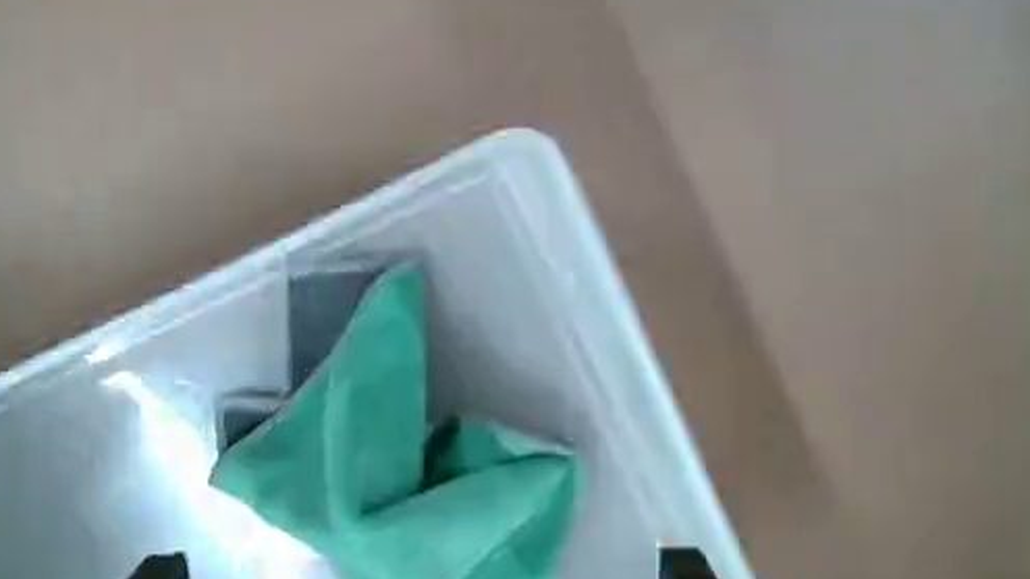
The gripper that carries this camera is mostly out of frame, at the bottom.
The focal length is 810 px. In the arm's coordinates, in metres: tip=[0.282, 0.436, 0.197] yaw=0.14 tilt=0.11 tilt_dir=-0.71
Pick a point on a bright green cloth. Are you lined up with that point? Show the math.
Bright green cloth: pixel (443, 526)
Spot straight below the gripper: (426, 343)
Gap right in the picture ≈ 0.005 m
Gap up in the picture ≈ -0.067 m
Picture right, in the arm's axes = (cos(yaw), sin(yaw)) = (cos(0.14), sin(0.14)) = (0.990, 0.140)
Picture up, in the arm's axes = (-sin(yaw), cos(yaw)) = (-0.140, 0.990)
Move = gap right * picture right + gap up * picture up = 0.005 * (0.990, 0.140) + (-0.067) * (-0.140, 0.990) = (0.014, -0.066) m
Goal = tip + move = (0.282, 0.436) + (0.014, -0.066) = (0.296, 0.370) m
Length of the move = sqrt(0.014^2 + (-0.066)^2) = 0.067 m
Lined up (within 0.02 m)? 0.067 >= 0.02, so no
